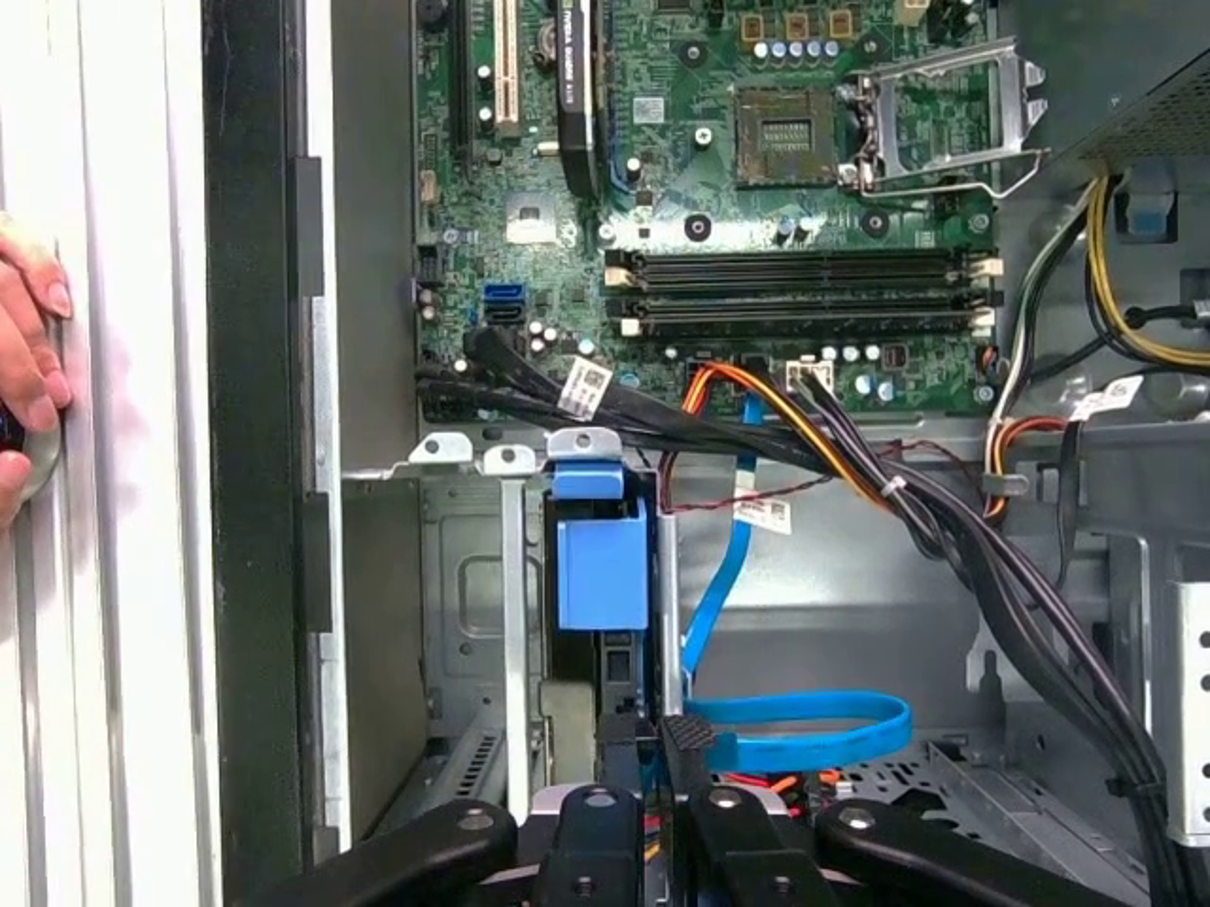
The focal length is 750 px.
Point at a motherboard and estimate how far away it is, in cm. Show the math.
Pixel: (639, 206)
Edge pixels: (418, 206), (993, 206)
Size in the image = 993 − 418 = 575 px
True size ≈ 24.4 cm
Depth = focal length × true size / size in the image = 750 × 24.4 / 575 = 31.8 cm
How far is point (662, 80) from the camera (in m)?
0.320
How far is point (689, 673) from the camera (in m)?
0.251
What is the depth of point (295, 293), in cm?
16.7
